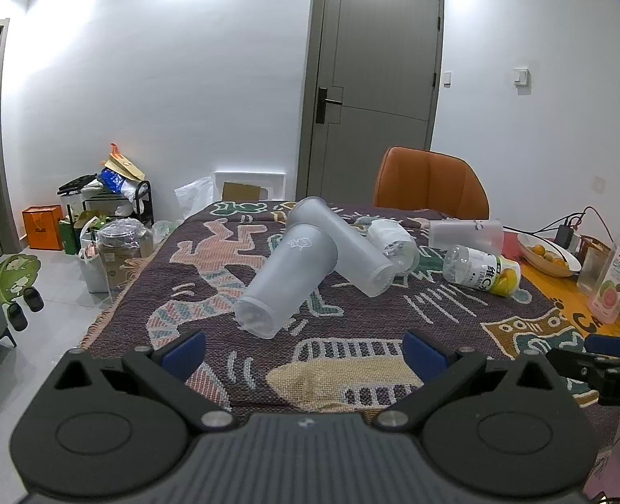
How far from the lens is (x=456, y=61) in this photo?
4.624 ft

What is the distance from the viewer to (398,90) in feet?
5.512

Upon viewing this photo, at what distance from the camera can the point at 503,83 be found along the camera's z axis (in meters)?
1.046

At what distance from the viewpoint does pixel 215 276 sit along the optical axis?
40.8cm

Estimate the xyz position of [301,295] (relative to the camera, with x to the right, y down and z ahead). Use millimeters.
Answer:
(-9, 50, 343)

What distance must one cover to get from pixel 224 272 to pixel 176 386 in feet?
1.183

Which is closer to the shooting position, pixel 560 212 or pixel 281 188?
pixel 560 212

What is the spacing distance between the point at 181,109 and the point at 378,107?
1.243 m

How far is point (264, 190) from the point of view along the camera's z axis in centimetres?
187.1

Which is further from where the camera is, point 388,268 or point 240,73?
point 240,73

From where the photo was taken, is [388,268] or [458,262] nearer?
[388,268]

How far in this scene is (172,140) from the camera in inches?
66.34

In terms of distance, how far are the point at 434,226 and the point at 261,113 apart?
1486mm

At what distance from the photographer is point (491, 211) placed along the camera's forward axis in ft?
4.115

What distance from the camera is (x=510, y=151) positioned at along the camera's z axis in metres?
1.085

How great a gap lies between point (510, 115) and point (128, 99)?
217.2cm

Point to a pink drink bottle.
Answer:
(612, 272)

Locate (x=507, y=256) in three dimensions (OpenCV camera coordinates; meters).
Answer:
(0.472, 0.007, 0.604)
